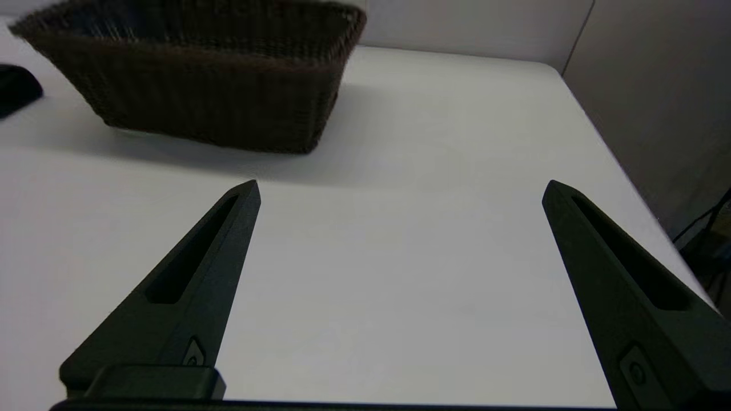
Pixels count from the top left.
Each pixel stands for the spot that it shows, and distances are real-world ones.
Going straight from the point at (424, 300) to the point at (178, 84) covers 305 millimeters.
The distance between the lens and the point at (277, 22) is 488 millimeters.
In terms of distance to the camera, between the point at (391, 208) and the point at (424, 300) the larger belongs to the point at (391, 208).
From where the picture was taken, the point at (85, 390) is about 61 millimeters away.
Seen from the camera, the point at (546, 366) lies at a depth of 250 millimeters.
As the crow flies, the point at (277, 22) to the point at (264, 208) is 295 millimeters.
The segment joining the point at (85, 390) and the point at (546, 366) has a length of 282 millimeters.
